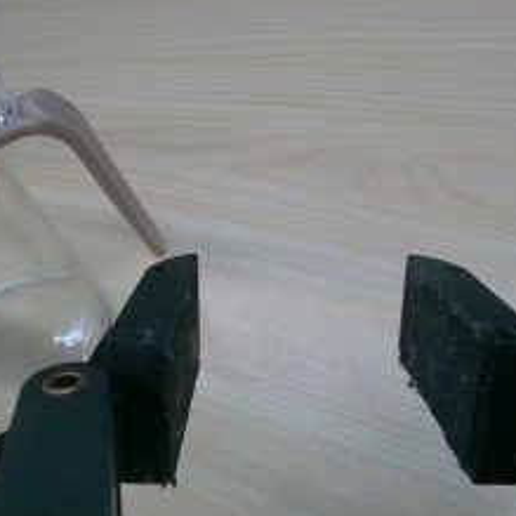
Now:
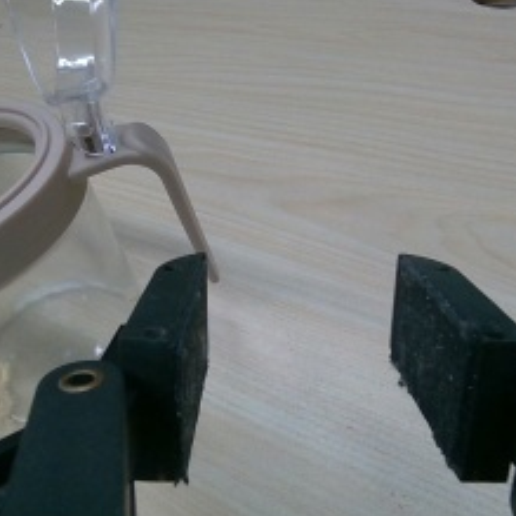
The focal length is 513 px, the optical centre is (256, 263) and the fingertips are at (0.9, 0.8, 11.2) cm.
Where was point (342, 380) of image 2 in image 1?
[303, 346]
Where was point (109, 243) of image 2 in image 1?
[39, 226]
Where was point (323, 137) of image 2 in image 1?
[280, 94]
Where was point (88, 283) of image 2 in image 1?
[42, 276]
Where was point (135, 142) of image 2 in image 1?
[34, 111]
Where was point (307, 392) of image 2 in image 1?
[266, 362]
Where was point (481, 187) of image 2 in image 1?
[447, 126]
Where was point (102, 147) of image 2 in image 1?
out of view
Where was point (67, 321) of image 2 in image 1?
[20, 315]
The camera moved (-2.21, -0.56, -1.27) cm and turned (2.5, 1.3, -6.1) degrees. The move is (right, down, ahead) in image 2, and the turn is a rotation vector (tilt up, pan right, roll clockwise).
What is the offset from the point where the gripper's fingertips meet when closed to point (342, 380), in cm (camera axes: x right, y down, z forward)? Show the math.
Same point in image 1: (303, 346)
Lens distortion: small
Without the rotation = (303, 346) rotated by (-2.5, -1.3, 6.1) degrees = (281, 373)
Parallax in x = 281 - 342 = -61 px
Pixels from centre = 281 - 256 = 25 px
Depth = (focal length * move right - pixels from centre * move ahead) / parallax = (513 * (-2.21) - 25 * (-1.27)) / (-61) = (-1133.73 - (-31.75)) / (-61) = -1101.98 / (-61) = 18.1 cm
Right of the camera = (x - centre x) * depth / focal length = (342 - 256) * 18.1 / 513 = 3.0 cm
Down from the camera = (y - centre y) * depth / focal length = (380 - 263) * 18.1 / 513 = 4.1 cm
From the fingertips = (right, down, depth) - fingertips = (3.0, 4.1, 18.1) - (0.9, 0.8, 11.2) = (2.1, 3.3, 6.9) cm
Between the fingers? no
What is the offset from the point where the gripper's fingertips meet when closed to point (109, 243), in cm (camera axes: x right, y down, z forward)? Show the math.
Same point in image 1: (39, 226)
Lens distortion: small
Without the rotation = (39, 226) rotated by (-2.5, -1.3, 6.1) degrees = (30, 225)
Parallax in x = 30 - 109 = -79 px
Pixels from centre = 30 - 256 = -226 px
Depth = (focal length * move right - pixels from centre * move ahead) / parallax = (513 * (-2.21) - (-226) * (-1.27)) / (-79) = (-1133.73 - 287.02) / (-79) = -1420.75 / (-79) = 18.0 cm
Right of the camera = (x - centre x) * depth / focal length = (109 - 256) * 18.0 / 513 = -5.2 cm
Down from the camera = (y - centre y) * depth / focal length = (243 - 263) * 18.0 / 513 = -0.7 cm
From the fingertips = (right, down, depth) - fingertips = (-5.2, -0.7, 18.0) - (0.9, 0.8, 11.2) = (-6.1, -1.5, 6.8) cm
Between the fingers? no
